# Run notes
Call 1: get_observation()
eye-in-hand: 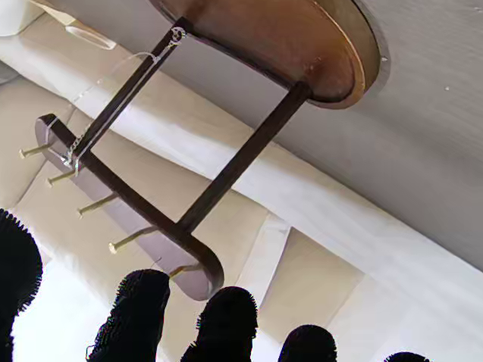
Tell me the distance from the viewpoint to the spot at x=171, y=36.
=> 372mm
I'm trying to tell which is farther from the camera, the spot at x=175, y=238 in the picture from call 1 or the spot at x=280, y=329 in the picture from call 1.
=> The spot at x=280, y=329 in the picture from call 1
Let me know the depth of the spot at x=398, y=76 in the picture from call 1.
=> 274mm
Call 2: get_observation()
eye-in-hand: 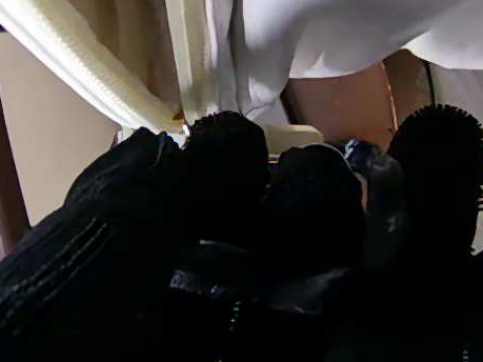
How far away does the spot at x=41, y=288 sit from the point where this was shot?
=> 81mm
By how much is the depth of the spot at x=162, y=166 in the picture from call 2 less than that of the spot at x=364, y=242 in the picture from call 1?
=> 387mm
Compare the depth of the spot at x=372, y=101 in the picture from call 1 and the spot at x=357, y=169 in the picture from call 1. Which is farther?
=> The spot at x=357, y=169 in the picture from call 1
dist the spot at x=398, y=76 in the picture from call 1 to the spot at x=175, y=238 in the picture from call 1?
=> 172mm
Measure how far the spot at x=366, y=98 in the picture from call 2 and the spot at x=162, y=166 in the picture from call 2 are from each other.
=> 109mm
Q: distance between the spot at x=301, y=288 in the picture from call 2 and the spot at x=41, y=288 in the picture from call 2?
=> 47mm
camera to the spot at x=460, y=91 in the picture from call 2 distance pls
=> 174mm
